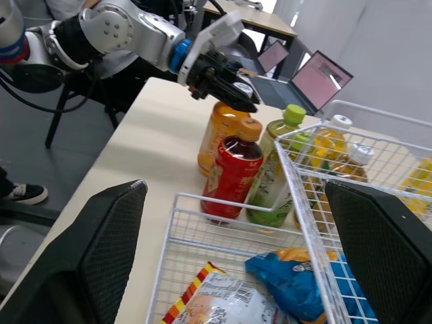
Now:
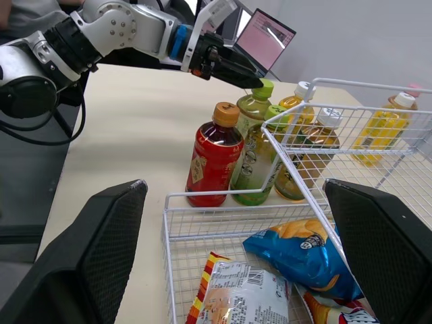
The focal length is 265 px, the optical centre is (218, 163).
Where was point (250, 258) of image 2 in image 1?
[248, 279]
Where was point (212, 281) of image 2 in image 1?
[201, 288]
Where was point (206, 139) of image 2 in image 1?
[226, 150]
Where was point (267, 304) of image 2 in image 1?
[248, 322]
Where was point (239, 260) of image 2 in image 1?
[237, 277]
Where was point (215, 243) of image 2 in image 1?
[217, 255]
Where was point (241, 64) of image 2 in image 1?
moved
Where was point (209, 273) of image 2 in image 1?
[201, 280]
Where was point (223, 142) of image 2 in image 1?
[243, 156]
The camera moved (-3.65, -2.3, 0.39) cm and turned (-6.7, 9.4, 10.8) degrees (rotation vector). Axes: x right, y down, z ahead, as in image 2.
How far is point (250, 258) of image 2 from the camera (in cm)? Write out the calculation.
In image 1: (248, 279)
Lens distortion: small
With the camera's turn undone = (248, 279) rotated by (6.7, -9.4, -10.8) degrees = (222, 240)
Disparity in x = 222 − 250 = -28 px
Pixels from centre = 222 − 218 = 4 px
Depth = (focal length × move right − pixels from centre × move ahead) / disparity = (265 × (-3.65) − 4 × 0.39) / (-28) = (-967.25 − 1.56) / (-28) = -968.81 / (-28) = 34.6 cm
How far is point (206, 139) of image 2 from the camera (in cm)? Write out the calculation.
In image 1: (226, 150)
Lens distortion: small
With the camera's turn undone = (226, 150) rotated by (6.7, -9.4, -10.8) degrees = (177, 121)
Disparity in x = 177 − 206 = -29 px
Pixels from centre = 177 − 218 = -41 px
Depth = (focal length × move right − pixels from centre × move ahead) / disparity = (265 × (-3.65) − (-41) × 0.39) / (-29) = (-967.25 − (-15.99)) / (-29) = -951.26 / (-29) = 32.8 cm
